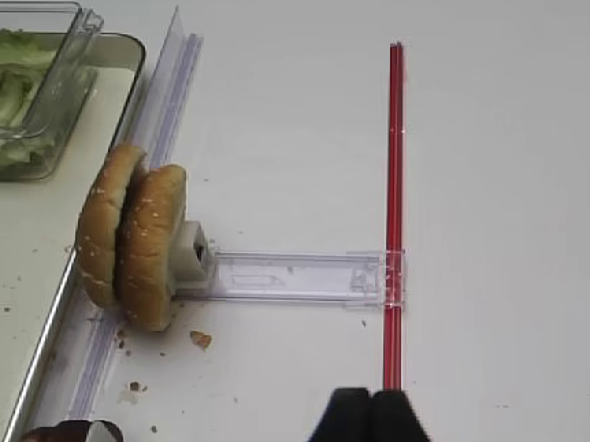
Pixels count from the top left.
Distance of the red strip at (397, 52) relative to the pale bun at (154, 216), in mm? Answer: 268
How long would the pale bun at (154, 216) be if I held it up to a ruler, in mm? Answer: 82
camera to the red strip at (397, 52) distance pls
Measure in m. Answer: 0.520
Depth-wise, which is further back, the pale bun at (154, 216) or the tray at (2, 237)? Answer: tray
